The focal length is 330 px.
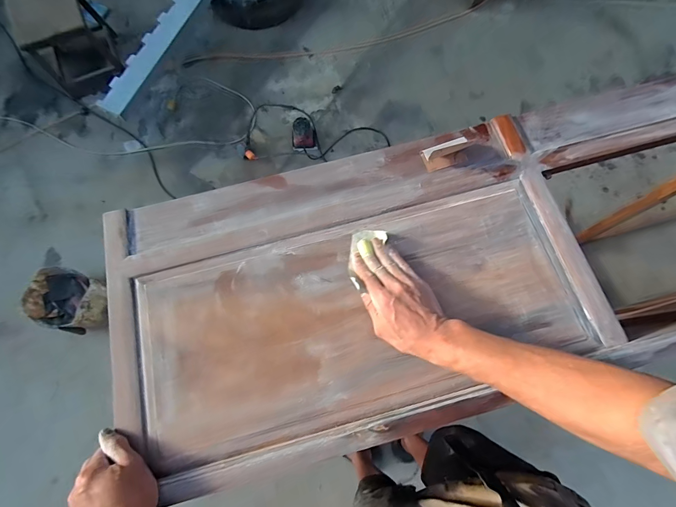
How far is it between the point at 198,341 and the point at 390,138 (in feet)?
4.27

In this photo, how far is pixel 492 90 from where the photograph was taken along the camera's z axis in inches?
60.66

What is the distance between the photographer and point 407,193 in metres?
0.53

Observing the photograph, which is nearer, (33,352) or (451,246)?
(451,246)

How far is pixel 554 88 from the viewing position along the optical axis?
154.9 cm

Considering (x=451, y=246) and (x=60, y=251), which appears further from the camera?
(x=60, y=251)

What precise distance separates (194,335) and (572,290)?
53.5 centimetres

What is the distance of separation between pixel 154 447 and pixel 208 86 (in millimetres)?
1577

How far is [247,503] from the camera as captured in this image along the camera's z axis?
3.624 ft

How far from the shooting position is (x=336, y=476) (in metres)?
1.14

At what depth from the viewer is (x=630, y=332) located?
0.78m

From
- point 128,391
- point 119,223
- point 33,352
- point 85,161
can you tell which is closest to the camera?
point 128,391

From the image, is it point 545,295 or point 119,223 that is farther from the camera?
point 119,223

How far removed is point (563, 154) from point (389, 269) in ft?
1.13

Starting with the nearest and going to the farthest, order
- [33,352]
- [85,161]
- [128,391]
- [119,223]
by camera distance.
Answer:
1. [128,391]
2. [119,223]
3. [33,352]
4. [85,161]

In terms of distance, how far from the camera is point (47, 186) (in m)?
1.40

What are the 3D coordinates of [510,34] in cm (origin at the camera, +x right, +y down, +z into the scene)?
(83.9, -106.6, 162.4)

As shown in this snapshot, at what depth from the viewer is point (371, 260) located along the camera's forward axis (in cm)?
47.8

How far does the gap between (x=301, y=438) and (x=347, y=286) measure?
20.4 cm

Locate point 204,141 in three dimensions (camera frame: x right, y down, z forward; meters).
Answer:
(-0.598, -0.501, 1.500)

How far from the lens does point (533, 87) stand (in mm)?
1553

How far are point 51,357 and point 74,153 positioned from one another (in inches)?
34.40

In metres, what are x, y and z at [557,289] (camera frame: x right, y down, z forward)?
(0.310, 0.051, 0.471)
